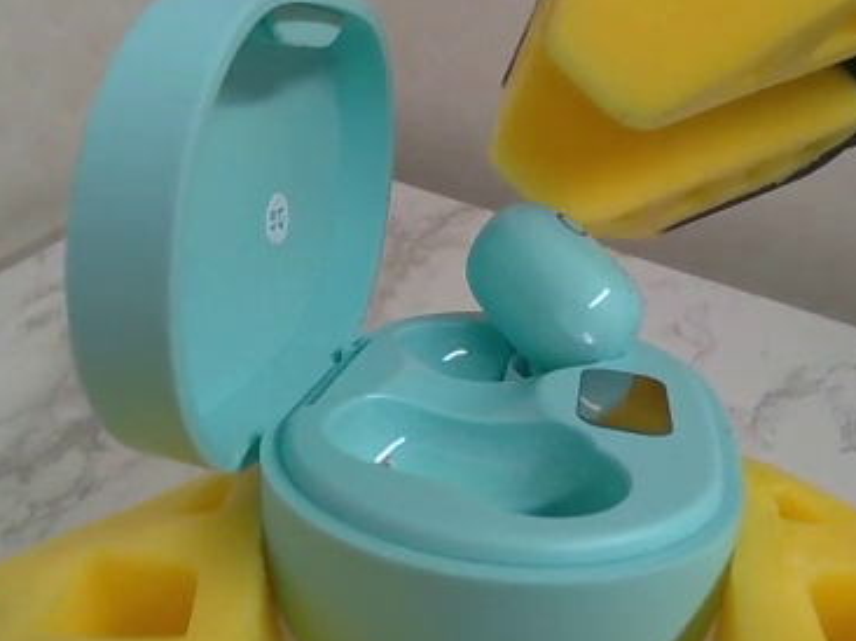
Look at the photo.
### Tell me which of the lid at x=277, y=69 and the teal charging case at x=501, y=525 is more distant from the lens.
The lid is further away.

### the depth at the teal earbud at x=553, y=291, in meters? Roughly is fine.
Depth: 0.10 m.

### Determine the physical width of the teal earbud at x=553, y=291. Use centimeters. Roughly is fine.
That'd be about 2 cm.

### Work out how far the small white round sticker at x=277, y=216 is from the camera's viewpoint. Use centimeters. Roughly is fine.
Estimated at 11 cm.

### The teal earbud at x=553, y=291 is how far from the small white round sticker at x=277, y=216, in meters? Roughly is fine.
0.04 m

